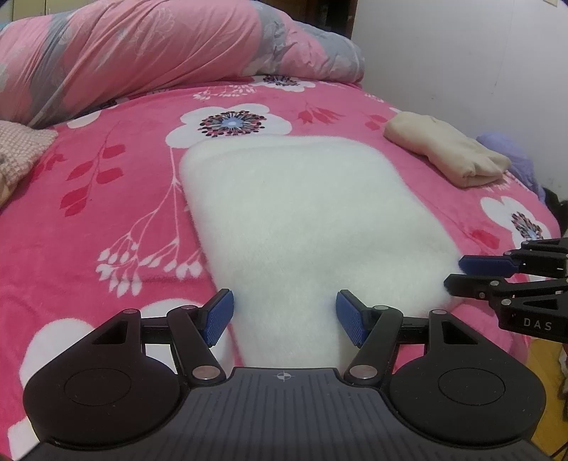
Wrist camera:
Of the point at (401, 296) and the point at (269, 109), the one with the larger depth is the point at (269, 109).
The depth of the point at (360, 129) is 0.554 metres.
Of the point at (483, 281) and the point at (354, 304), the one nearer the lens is the point at (354, 304).
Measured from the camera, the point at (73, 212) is 0.269 metres away.
